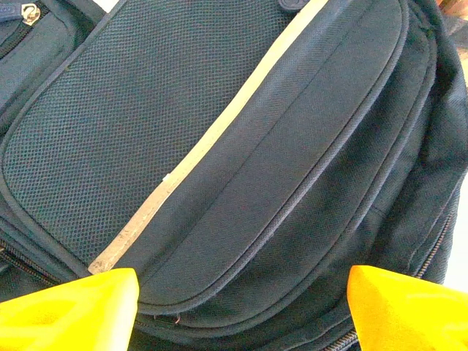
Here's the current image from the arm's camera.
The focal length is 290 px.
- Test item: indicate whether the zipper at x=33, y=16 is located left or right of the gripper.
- Left.
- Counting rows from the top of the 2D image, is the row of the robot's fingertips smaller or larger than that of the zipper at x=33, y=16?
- Larger.
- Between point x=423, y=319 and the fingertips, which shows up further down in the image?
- Point x=423, y=319.
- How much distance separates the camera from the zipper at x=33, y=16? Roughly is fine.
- Around 7 in.
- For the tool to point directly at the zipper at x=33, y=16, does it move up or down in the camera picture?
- Up.
